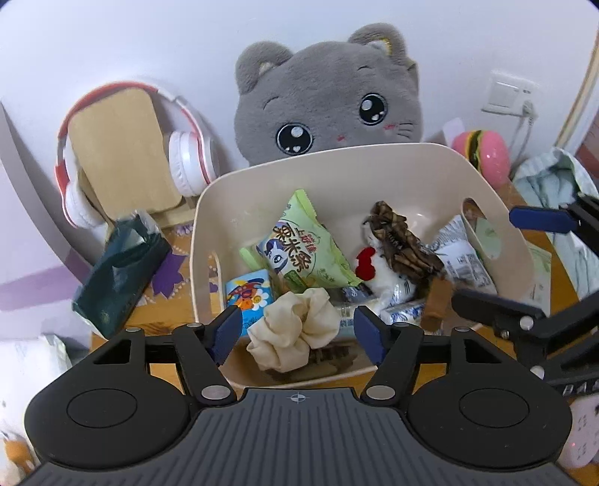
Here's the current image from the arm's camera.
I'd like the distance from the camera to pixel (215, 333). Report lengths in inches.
roughly 3.9 inches
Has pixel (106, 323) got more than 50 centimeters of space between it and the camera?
no
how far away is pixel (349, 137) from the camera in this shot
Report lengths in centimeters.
roughly 29.7 centimeters
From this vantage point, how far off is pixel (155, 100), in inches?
roughly 10.5 inches
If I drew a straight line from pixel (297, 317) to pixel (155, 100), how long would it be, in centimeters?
roughly 29.0 centimeters
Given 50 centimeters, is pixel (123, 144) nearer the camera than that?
yes
